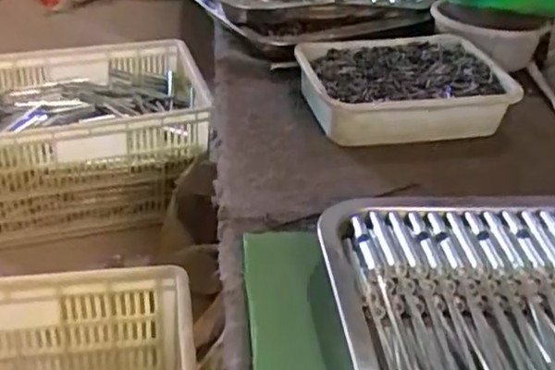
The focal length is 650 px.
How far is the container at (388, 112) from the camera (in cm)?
59.6
